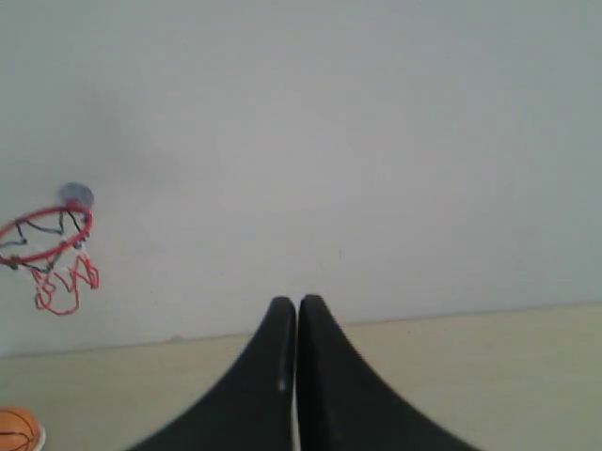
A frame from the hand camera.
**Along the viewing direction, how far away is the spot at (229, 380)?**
78 mm.

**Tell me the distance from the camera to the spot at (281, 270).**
607 mm.

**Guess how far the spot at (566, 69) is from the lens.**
506 mm.

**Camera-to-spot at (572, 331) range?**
581 mm.

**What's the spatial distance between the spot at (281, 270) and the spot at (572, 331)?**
370 mm.

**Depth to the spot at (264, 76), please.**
508 mm.

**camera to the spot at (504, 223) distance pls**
579 mm.

